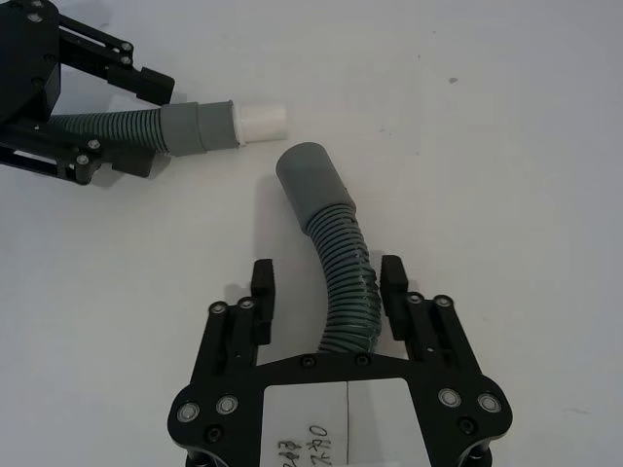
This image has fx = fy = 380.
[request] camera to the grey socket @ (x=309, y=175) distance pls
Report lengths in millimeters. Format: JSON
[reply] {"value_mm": 167}
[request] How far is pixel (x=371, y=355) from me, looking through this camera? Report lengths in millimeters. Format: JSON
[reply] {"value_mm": 118}
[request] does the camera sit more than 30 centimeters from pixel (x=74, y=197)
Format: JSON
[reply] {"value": false}
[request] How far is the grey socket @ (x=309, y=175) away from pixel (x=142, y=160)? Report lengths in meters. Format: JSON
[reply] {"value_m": 0.078}
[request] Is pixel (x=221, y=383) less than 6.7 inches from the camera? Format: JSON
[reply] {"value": true}
